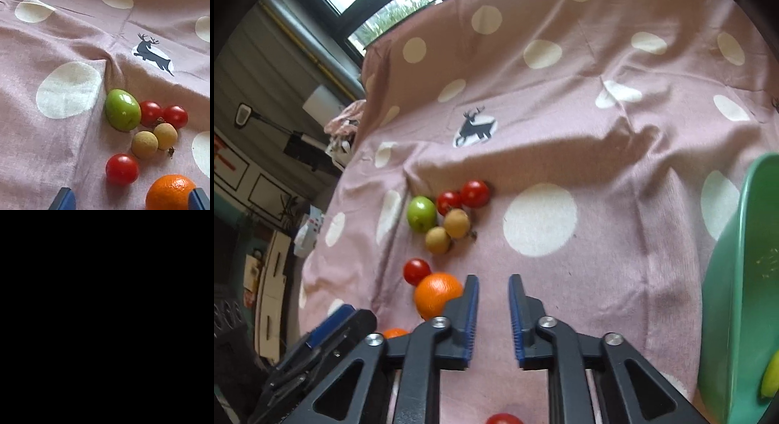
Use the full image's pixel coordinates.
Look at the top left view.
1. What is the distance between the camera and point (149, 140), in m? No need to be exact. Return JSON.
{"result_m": 0.20}
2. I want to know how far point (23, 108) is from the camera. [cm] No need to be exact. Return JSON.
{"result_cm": 20}
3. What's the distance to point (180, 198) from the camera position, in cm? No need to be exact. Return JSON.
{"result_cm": 15}
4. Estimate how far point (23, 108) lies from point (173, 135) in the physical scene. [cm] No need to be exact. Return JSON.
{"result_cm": 15}
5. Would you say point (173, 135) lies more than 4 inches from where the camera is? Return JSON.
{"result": true}
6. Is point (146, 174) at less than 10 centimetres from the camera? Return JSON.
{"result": false}
